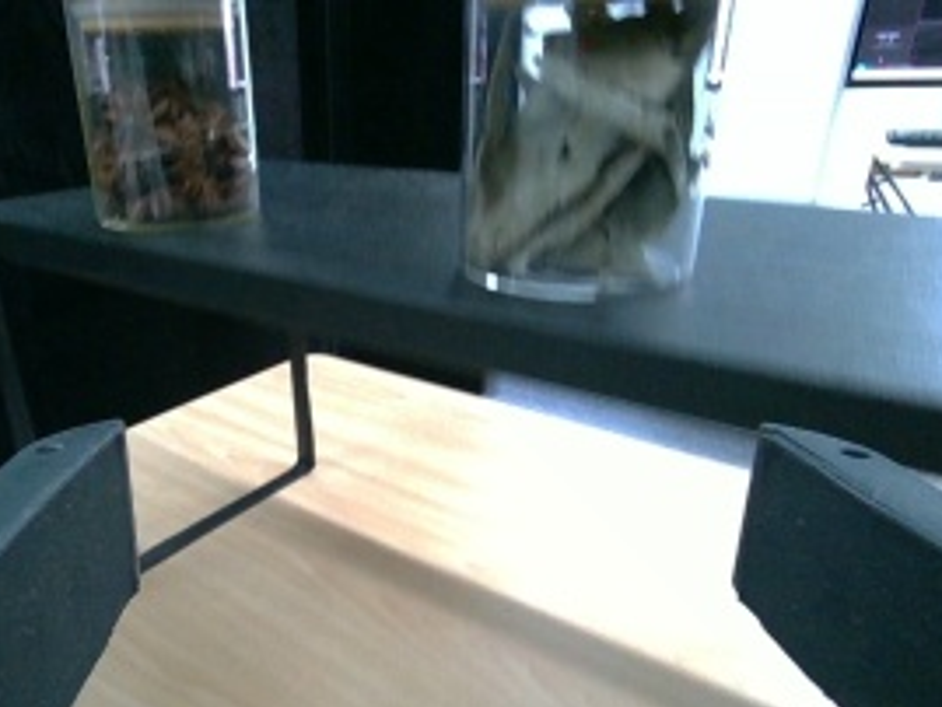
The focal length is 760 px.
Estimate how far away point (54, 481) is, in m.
0.079
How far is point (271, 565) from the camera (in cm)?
45.5
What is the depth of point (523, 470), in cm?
55.1
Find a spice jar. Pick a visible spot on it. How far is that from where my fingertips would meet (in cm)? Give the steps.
Where the fingertips would meet: pixel (428, 462), depth ≈ 11.2 cm
Spice jar: pixel (162, 78), depth ≈ 26.5 cm
Ahead = object depth − fingertip depth = 26.5 − 11.2 = 15.3 cm
Right of the fingertips ≈ -8.1 cm
Down from the fingertips ≈ -12.5 cm
Total distance = √(ahead² + right² + down²) = √(15.3² + (-8.1)² + (-12.5)²) = 21.4 cm
